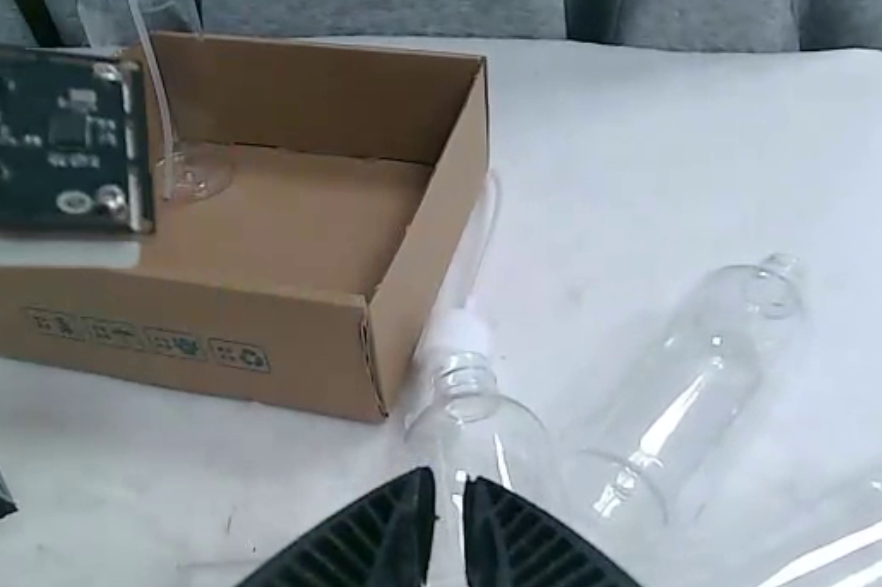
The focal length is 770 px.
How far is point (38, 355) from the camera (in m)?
0.294
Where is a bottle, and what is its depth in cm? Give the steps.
Position in the image: (648, 437)
Opposite edges: (635, 363), (731, 425)
Size in the image = √((731 − 635)² + (425 − 363)²) = 114 px
Physical size ≈ 4.3 cm
Distance from the camera = focal length × physical size ÷ size in the image = 770 × 4.3 ÷ 114 = 29.0 cm
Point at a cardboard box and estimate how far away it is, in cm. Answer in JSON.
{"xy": [283, 291], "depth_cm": 23.2}
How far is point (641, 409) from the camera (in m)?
0.280
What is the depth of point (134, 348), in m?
0.272
